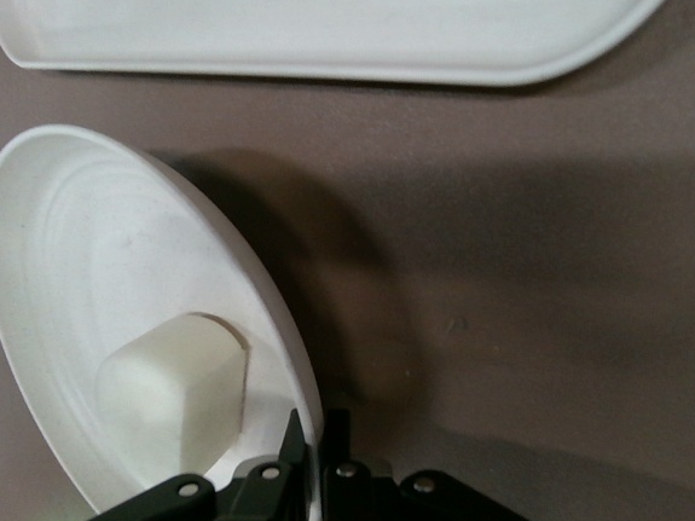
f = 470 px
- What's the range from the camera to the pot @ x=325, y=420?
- This photo doesn't show any pot.
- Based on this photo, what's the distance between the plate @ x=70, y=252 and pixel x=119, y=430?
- About 0.089 m.
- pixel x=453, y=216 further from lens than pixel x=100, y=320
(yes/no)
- No.
